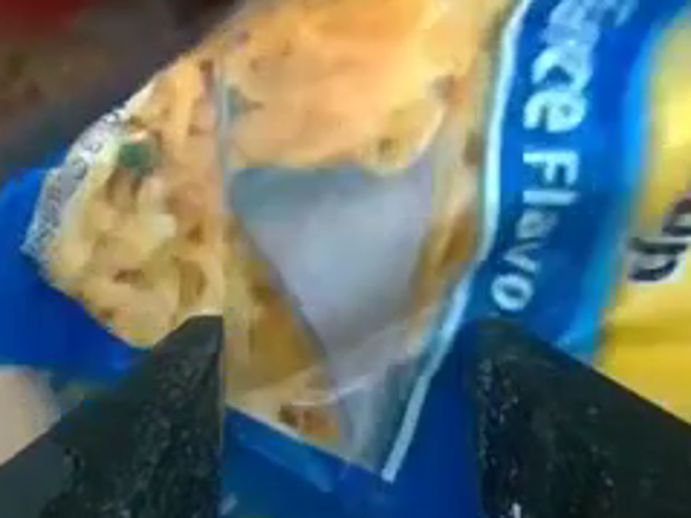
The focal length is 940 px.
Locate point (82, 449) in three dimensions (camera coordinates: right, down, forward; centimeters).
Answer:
(-2.0, 1.5, 7.1)

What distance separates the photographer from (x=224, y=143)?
11.3cm

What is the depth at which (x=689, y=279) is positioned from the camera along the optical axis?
118 mm

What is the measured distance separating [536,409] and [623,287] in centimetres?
3.5

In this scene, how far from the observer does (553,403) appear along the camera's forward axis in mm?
85

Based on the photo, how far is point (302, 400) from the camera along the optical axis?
106mm

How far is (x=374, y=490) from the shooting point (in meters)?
0.103

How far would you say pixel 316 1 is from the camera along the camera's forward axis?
0.121 m

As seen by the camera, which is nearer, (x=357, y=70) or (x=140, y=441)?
(x=140, y=441)

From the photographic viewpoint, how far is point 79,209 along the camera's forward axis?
10.9 centimetres

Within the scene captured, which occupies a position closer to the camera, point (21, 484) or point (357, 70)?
point (21, 484)

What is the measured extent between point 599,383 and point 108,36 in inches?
6.06

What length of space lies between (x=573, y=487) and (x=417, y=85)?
0.178 feet

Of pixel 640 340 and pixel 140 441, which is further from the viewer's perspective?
pixel 640 340

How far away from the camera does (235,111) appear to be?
11.5cm

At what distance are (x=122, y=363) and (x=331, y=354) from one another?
0.080 ft

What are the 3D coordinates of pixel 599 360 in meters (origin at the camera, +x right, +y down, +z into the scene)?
(0.029, 0.012, 0.115)

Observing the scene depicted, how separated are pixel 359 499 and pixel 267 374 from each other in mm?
17

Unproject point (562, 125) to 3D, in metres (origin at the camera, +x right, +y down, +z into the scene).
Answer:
(0.026, -0.016, 0.114)

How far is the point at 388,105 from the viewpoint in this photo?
0.375 feet

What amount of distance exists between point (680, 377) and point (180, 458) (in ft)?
0.213
